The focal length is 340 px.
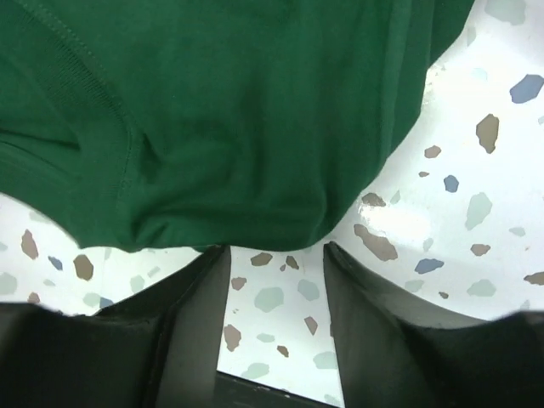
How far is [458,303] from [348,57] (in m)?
0.158

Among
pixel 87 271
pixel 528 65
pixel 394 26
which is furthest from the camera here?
pixel 87 271

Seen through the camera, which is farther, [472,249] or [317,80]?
[472,249]

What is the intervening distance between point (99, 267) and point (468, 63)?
25.1 centimetres

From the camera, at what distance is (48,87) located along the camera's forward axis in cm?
14.1

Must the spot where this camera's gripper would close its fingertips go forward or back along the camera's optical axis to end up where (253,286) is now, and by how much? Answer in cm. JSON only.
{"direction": "forward", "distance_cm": 6.5}

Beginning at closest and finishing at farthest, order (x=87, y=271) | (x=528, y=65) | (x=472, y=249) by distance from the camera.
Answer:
1. (x=528, y=65)
2. (x=472, y=249)
3. (x=87, y=271)

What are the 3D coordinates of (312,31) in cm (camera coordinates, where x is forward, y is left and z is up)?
(12.8, -1.3, 6.9)

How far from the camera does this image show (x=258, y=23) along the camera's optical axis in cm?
12.9

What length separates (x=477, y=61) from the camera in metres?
0.163

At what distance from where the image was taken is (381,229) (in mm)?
193

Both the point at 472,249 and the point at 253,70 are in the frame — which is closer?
the point at 253,70

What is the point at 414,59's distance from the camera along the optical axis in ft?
0.432

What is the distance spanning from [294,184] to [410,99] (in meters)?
0.061

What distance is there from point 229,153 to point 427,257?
129mm

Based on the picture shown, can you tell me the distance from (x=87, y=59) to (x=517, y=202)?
220 millimetres

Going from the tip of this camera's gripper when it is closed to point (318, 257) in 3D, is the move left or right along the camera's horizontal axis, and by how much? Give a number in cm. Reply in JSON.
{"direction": "right", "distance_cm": 2.5}

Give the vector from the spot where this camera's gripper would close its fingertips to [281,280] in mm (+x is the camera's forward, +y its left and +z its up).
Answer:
(61, -3, -27)

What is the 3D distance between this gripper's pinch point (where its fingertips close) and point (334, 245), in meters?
0.027

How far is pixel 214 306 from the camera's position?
0.374 ft

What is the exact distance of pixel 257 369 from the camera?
0.232 meters

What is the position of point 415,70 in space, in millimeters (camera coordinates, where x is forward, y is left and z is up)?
(135, -55, 56)

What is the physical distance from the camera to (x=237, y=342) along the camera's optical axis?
228 millimetres

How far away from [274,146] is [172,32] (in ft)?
0.196

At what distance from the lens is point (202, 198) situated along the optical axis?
6.25 inches

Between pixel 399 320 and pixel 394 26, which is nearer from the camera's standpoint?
pixel 399 320

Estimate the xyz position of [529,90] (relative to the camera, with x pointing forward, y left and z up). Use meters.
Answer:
(0.164, -0.124, 0.059)
